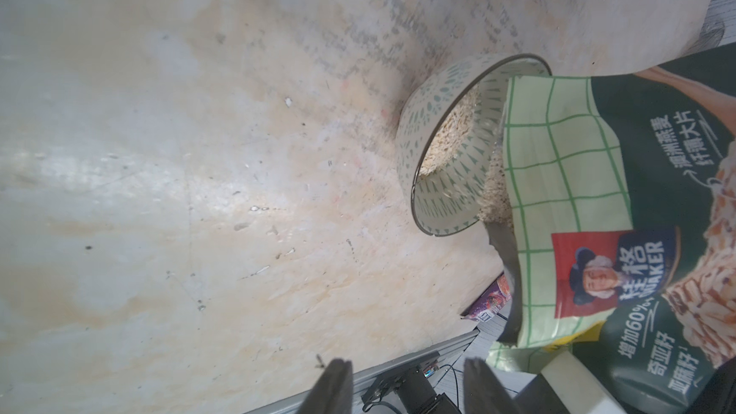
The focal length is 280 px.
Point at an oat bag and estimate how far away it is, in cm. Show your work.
Pixel: (650, 161)
Opposite edges: (642, 71), (642, 409)
Size in pixels = 409 - 71 = 338 px
Physical size ≈ 16.2 cm
Distance = focal length * physical size / size in pixels = 280 * 16.2 / 338 = 13.4 cm
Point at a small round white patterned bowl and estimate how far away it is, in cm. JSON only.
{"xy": [445, 193], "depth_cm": 23.0}
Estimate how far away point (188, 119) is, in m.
0.127
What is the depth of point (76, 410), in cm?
17.8
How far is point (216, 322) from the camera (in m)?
0.206
